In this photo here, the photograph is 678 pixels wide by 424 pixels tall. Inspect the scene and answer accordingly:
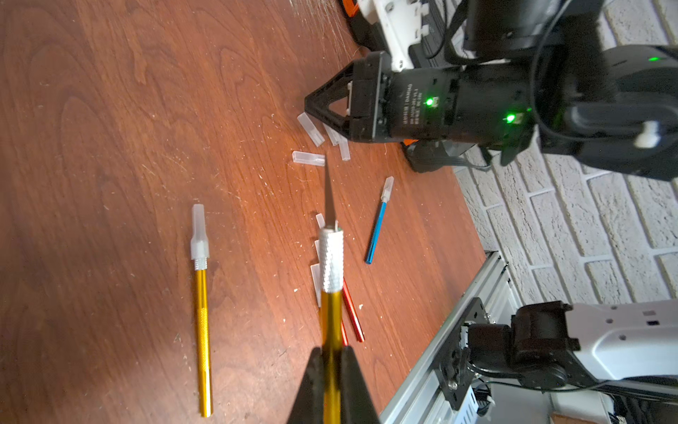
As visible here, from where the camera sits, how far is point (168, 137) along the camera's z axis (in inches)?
7.75

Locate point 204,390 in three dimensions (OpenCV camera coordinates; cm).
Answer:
(-9.1, 11.3, 16.8)

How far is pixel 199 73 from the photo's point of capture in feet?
0.748

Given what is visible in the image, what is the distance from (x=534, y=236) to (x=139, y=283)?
2.369ft

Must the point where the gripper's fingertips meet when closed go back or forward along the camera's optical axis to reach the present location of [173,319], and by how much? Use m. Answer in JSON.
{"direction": "forward", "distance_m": 0.074}

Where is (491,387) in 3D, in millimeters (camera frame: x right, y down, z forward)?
(279, 277, 418)

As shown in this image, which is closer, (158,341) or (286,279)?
(158,341)

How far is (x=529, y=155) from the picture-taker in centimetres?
52.3

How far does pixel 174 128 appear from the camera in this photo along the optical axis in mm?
201

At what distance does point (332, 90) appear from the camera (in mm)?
267

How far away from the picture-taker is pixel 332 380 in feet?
0.238

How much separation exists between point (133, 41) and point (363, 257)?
0.969 feet

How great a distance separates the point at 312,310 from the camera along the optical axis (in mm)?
240

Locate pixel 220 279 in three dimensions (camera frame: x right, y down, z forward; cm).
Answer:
(-9.2, 4.7, 19.5)

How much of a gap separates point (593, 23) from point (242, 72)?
29.2 cm

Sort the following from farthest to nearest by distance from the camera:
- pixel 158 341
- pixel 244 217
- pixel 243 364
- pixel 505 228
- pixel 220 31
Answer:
1. pixel 505 228
2. pixel 220 31
3. pixel 244 217
4. pixel 243 364
5. pixel 158 341

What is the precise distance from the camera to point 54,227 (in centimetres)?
14.5

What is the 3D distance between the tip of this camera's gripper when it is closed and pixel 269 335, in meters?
0.134

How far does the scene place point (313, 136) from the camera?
29.9cm

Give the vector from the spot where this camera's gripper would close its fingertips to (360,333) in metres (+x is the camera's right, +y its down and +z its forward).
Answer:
(0.029, 0.068, 0.168)

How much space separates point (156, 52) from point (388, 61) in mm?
207

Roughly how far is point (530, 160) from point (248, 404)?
0.655 meters

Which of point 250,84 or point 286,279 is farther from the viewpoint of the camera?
point 250,84

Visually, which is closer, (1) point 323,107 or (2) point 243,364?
(2) point 243,364

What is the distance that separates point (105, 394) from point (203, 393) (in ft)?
0.180

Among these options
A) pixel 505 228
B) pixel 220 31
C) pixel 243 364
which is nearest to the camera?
pixel 243 364

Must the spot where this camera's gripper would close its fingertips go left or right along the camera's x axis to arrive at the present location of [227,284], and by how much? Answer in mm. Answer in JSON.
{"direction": "left", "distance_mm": 88}
